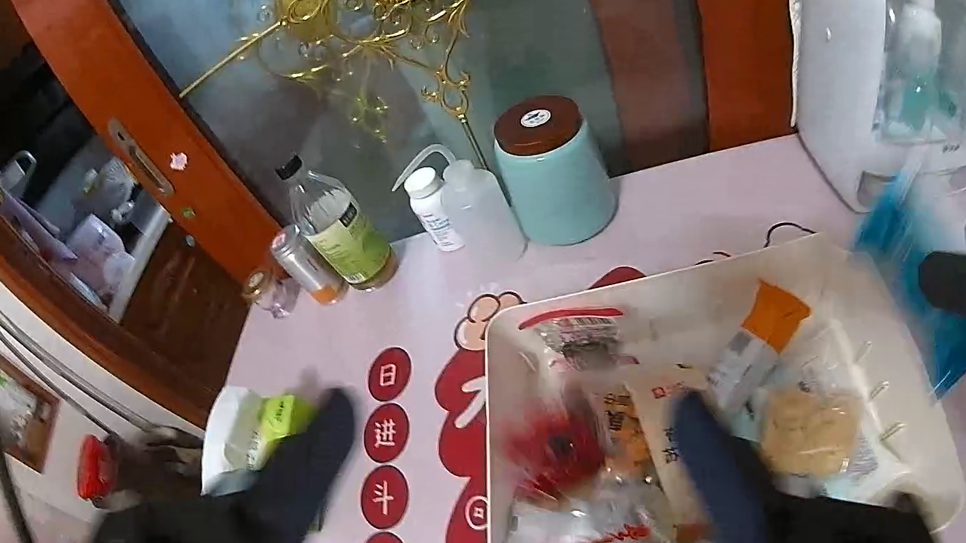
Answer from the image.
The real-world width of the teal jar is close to 10 cm.
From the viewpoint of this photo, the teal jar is 41 cm away.
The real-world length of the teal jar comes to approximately 16 cm.
